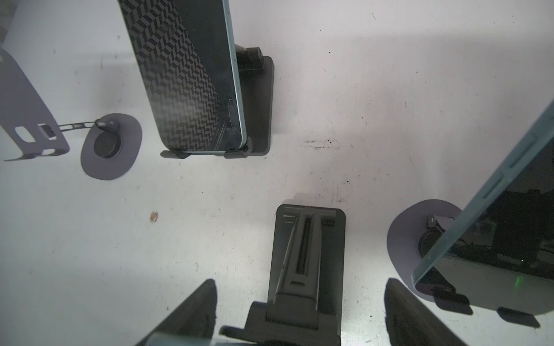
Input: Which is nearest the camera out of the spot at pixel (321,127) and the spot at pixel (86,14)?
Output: The spot at pixel (321,127).
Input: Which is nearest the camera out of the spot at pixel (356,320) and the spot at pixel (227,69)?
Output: The spot at pixel (227,69).
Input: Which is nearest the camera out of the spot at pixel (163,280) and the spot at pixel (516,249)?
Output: The spot at pixel (516,249).
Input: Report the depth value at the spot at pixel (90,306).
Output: About 213 mm.
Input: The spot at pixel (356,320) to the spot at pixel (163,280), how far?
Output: About 202 mm.
